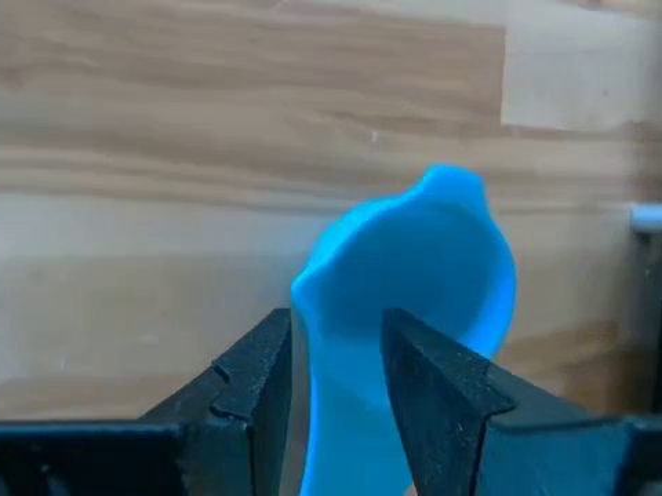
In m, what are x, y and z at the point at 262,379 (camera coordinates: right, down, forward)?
(-0.011, 0.020, 0.068)

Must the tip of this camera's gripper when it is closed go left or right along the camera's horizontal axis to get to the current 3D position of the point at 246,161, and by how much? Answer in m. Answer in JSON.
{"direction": "left", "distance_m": 0.028}

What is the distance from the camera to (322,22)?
5.39 inches

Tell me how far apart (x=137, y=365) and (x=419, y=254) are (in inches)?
3.43

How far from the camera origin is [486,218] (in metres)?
0.12

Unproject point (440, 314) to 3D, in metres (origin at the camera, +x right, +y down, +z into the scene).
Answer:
(0.031, 0.019, 0.132)

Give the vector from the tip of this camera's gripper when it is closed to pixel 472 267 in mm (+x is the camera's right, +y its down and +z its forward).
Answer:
(37, -13, 19)

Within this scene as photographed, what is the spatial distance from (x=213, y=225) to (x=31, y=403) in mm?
71

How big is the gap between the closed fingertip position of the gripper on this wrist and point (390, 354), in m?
0.02

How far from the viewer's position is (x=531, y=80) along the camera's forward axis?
16.7cm

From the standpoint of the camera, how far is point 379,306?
125 mm

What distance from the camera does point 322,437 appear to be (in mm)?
127

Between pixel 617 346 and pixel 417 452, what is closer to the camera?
pixel 417 452

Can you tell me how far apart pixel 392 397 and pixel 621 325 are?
0.483 feet

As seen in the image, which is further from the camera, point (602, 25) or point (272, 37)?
point (602, 25)

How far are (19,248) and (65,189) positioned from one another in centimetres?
2.0

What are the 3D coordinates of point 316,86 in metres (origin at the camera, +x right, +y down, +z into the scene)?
(-0.005, -0.050, 0.138)

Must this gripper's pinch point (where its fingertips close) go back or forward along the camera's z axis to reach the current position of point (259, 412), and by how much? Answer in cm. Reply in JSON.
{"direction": "back", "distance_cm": 4.9}

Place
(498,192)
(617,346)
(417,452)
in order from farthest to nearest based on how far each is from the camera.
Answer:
(617,346) → (498,192) → (417,452)

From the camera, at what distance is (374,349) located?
0.418 feet

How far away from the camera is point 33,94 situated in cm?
11.1

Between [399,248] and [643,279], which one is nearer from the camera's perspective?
[399,248]

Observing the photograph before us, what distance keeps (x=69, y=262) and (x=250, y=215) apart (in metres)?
0.05

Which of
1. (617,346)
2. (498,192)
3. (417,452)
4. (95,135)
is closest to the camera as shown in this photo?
(417,452)

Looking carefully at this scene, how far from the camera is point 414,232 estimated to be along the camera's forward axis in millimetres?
120

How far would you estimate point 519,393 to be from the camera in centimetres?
6.7

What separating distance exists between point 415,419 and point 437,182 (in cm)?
6.0
